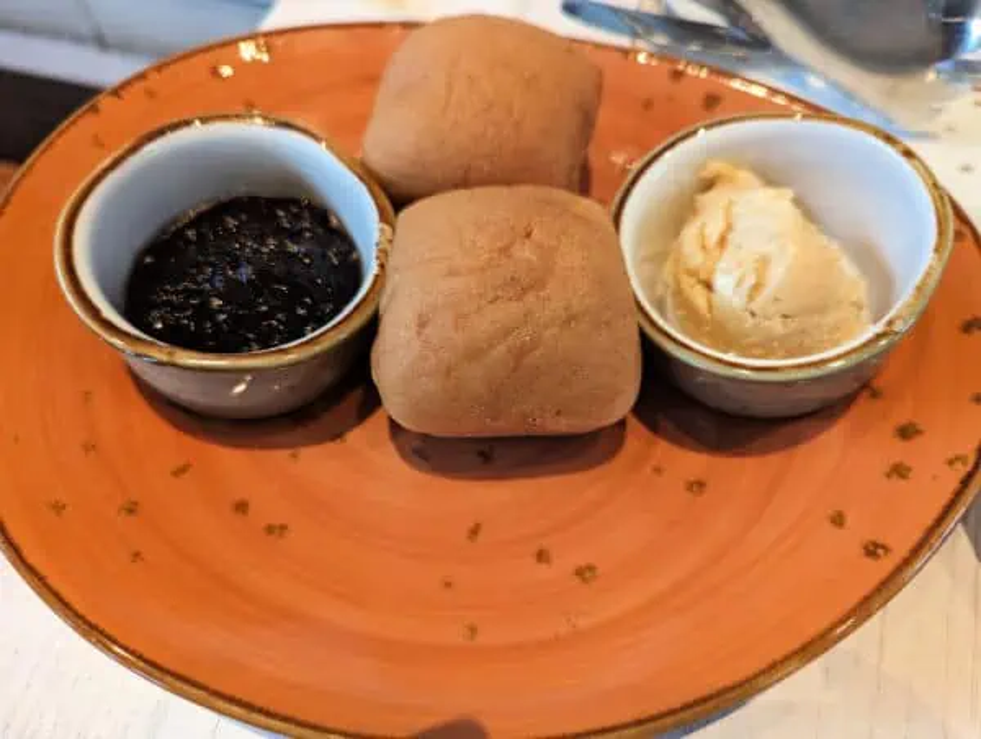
Query: Test: the bread roll at (506, 317) width greater than 4 centimetres?
1) Yes
2) No
Result: 1) Yes
Query: What's the distance to the bowl with dark jam at (229, 260) from the camera position?
1) 33.5 centimetres
2) 50.8 centimetres
Result: 1) 33.5 centimetres
Query: Width of the bowl with butter at (780, 257) greater than 14 centimetres?
1) No
2) Yes
Result: 1) No
Query: need width of the butter scoop
1) 2.3 centimetres
2) 4.6 centimetres
Result: 2) 4.6 centimetres
Query: Do you know how wide the bowl with dark jam at (229, 260) is?
1) 7.5 centimetres
2) 3.0 centimetres
3) 4.7 centimetres
Result: 1) 7.5 centimetres
Query: So how far away from us is the bowl with butter at (780, 257) in this picture?
1) 18.9 centimetres
2) 32.5 centimetres
Result: 2) 32.5 centimetres
